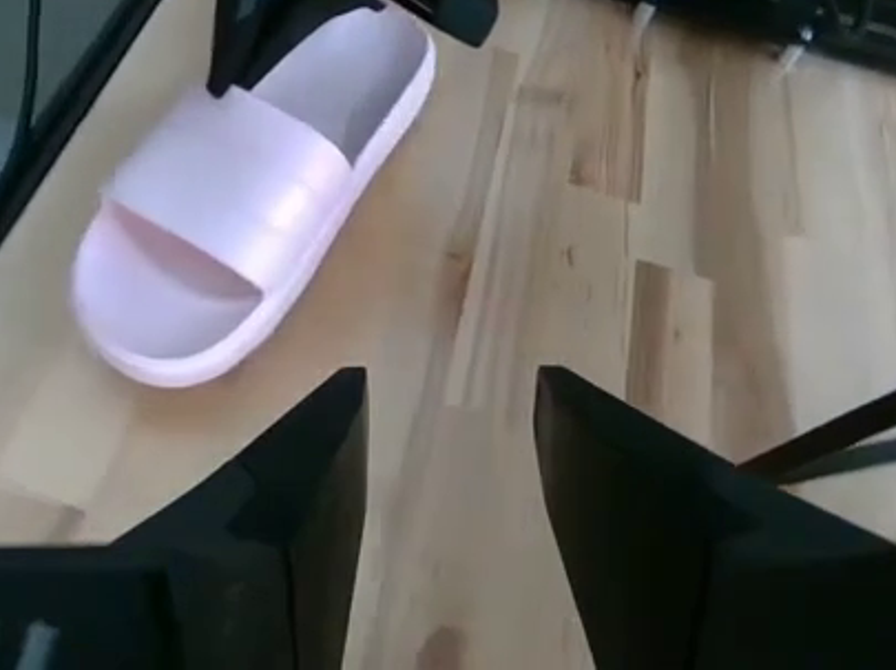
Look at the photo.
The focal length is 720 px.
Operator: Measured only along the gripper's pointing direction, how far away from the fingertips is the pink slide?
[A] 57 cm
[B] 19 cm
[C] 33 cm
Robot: B
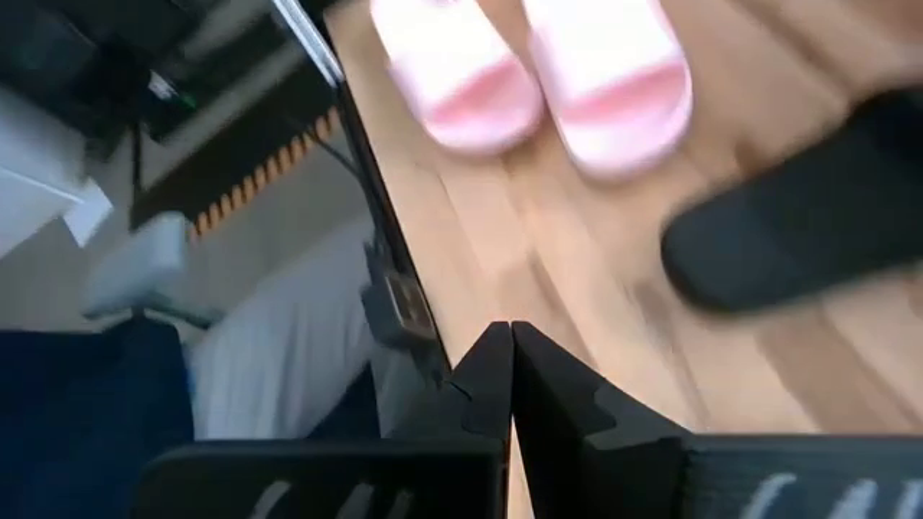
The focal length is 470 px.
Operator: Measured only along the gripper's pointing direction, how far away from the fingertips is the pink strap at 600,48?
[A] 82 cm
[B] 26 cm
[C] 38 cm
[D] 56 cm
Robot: B
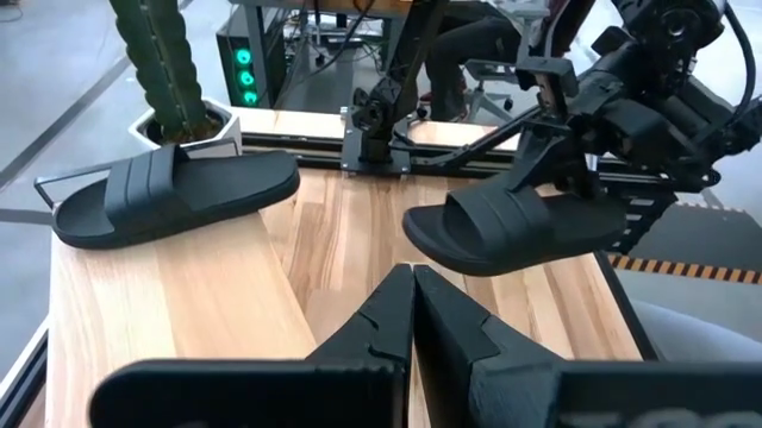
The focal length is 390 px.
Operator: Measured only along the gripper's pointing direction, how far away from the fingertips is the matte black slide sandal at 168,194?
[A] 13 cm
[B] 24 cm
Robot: B
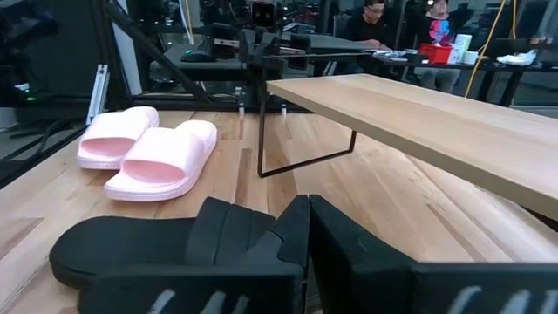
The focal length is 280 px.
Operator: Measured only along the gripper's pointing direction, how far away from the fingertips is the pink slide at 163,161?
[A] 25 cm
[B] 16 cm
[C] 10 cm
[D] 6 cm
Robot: A
